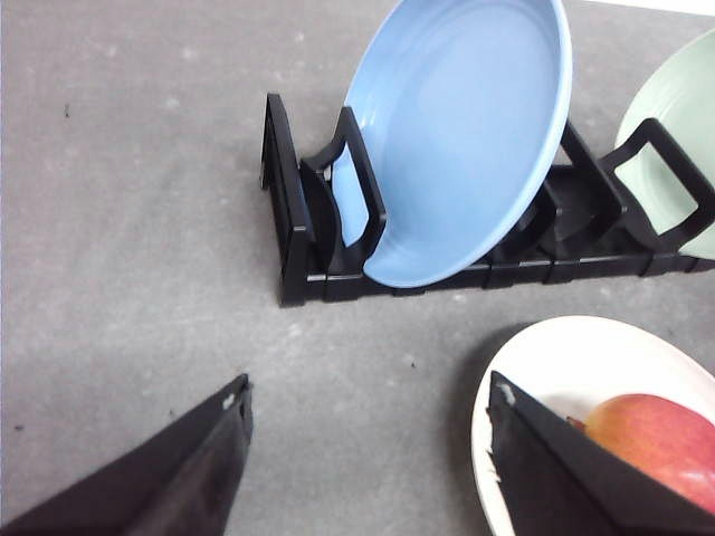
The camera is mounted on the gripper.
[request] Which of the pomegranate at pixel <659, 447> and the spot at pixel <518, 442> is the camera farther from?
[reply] The pomegranate at pixel <659, 447>.
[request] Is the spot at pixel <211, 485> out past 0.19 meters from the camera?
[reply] No.
